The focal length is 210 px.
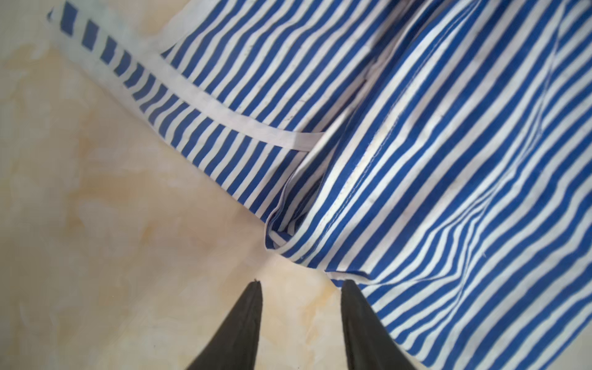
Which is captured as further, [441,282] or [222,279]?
[222,279]

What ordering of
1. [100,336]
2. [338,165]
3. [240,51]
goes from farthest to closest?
[100,336], [240,51], [338,165]

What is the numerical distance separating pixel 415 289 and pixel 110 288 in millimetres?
213

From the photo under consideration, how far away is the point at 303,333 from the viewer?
0.483 feet

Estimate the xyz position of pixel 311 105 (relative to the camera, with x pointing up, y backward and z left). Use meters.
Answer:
(0.044, -0.133, -0.009)

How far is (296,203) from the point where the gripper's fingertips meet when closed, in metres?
0.052

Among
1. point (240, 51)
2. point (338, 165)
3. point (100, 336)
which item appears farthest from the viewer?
point (100, 336)

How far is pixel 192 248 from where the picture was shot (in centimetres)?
14.7

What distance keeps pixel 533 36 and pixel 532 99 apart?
0.028 meters

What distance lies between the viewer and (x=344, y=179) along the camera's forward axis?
0.364 ft

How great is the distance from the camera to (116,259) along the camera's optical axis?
0.494ft

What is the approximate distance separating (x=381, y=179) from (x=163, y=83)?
5.93 inches

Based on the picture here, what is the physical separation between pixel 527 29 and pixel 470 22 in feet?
0.084

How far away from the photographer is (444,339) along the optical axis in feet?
0.445

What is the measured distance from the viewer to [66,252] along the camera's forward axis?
152 millimetres

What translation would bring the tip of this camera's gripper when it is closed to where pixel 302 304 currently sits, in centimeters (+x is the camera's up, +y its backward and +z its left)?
(-3.2, -5.0, -0.4)

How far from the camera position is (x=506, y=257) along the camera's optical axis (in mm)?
126

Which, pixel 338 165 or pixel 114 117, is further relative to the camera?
pixel 114 117

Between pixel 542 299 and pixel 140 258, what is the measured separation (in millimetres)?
264

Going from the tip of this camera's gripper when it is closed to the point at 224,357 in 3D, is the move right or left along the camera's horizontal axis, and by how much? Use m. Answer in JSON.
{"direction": "left", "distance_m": 0.020}

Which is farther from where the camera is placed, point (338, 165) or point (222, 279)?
point (222, 279)

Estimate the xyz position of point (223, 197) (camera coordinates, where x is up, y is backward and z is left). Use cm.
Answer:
(-1.2, -14.3, 5.1)

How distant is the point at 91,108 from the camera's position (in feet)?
0.467

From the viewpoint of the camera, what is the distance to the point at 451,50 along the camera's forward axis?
109 millimetres

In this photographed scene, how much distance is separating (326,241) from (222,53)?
0.424 ft

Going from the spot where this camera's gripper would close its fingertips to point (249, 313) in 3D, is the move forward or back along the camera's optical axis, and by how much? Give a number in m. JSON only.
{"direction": "back", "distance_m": 0.021}

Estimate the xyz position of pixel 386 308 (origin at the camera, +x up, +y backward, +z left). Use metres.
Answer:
(-0.079, -0.134, -0.058)
